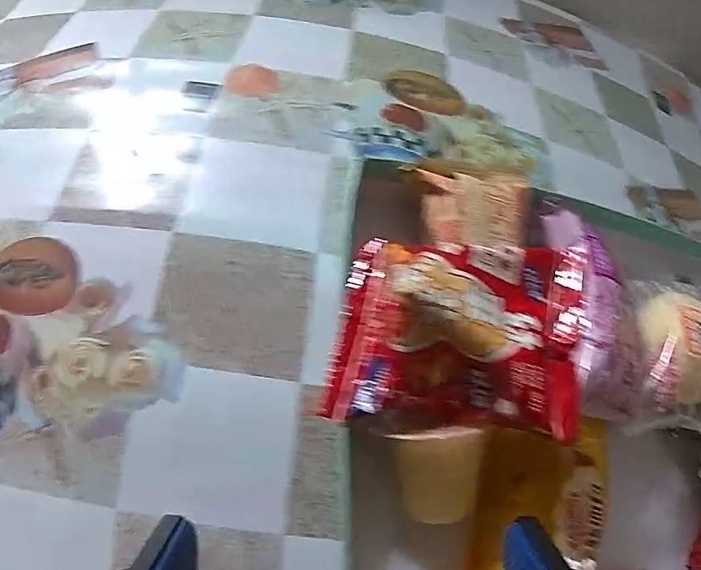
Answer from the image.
Is the camera closer to point 591,182 than to point 90,557?
a) Yes
b) No
b
Based on this photo, what's the distance between point 349,95 and point 215,354?
a) 9.2 cm
b) 17.2 cm
b
What distance separates point 591,182 from point 299,400?
a) 48.5 cm
b) 11.3 cm
c) 23.4 cm
d) 5.5 cm
c
How far does the camera sit from point 215,354?
a) 19.7 cm
b) 35.9 cm
c) 10.8 cm
d) 65.5 cm
a
what is the distance from camera to point 349,95 minus the distance to point 299,400
a) 18.2 cm
b) 4.0 cm
c) 8.5 cm
c
the depth at point 478,58?
a) 33.1 cm
b) 20.5 cm
a
